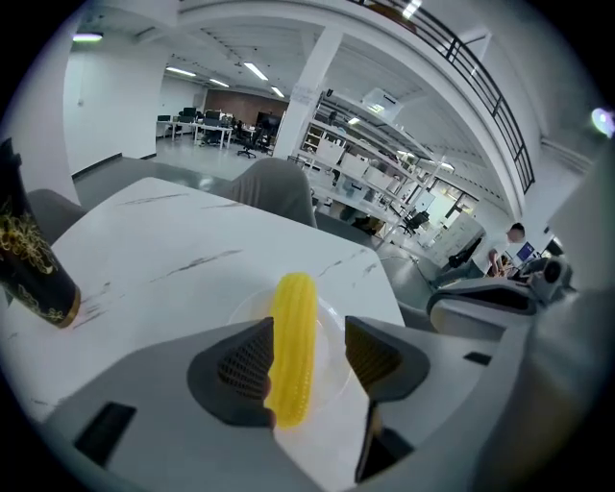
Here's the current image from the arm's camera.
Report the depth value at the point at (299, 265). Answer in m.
0.255 m

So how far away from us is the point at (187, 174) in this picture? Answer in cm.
196.7 cm

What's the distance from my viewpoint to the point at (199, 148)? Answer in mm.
3266 mm

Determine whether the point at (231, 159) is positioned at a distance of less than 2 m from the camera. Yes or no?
no

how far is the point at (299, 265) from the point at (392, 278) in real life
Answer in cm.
199.0 cm

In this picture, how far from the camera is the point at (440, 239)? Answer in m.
3.698 m

